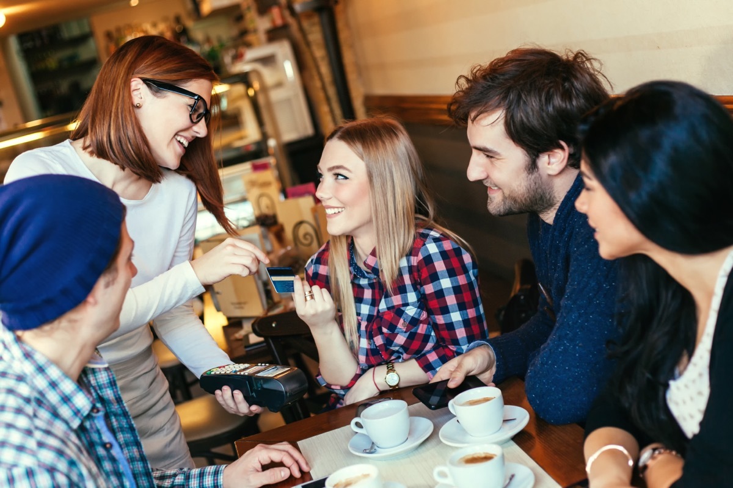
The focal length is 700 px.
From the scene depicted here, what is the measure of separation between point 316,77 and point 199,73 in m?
4.59

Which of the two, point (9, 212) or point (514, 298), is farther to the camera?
point (514, 298)

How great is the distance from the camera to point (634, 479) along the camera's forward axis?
116 centimetres

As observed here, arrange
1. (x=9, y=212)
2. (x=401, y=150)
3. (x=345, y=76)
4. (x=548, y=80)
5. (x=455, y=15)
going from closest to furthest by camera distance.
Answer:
1. (x=9, y=212)
2. (x=548, y=80)
3. (x=401, y=150)
4. (x=455, y=15)
5. (x=345, y=76)

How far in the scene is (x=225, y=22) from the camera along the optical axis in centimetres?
963

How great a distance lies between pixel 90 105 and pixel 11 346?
1.04 m

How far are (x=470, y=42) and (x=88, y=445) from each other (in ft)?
8.17

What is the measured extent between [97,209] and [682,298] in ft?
3.11

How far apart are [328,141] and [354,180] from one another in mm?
204

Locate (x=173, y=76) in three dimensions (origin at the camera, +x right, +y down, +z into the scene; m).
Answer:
(-0.52, -0.45, 1.89)

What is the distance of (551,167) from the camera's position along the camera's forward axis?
168 cm

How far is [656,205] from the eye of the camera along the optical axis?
3.30ft

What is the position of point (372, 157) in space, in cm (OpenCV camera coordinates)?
(2, -26, 208)

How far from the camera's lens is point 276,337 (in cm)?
242

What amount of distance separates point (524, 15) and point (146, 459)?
1.97 meters

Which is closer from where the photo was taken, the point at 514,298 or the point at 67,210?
the point at 67,210

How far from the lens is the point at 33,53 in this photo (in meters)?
9.66

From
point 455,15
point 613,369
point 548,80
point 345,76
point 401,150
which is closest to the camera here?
point 613,369

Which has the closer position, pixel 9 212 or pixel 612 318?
pixel 9 212

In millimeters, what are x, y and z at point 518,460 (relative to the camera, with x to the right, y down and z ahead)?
(265, 378, 1223)

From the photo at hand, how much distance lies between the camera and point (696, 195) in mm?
973

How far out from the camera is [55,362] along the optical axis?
110 cm

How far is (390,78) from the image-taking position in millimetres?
4812
